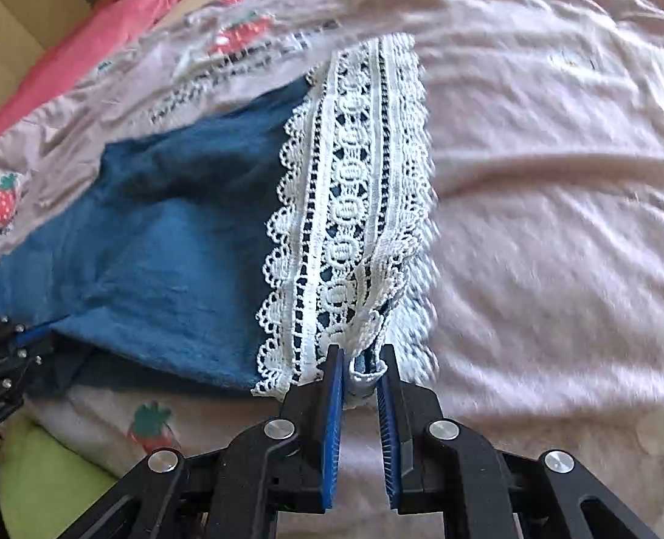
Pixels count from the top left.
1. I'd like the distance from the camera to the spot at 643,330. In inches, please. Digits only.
4.2
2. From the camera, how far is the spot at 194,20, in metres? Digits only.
0.492
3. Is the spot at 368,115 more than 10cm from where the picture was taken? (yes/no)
Yes.
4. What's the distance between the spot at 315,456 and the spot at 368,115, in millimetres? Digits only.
173
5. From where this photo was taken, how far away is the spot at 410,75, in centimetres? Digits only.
19.6
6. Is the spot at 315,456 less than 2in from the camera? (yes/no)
No.
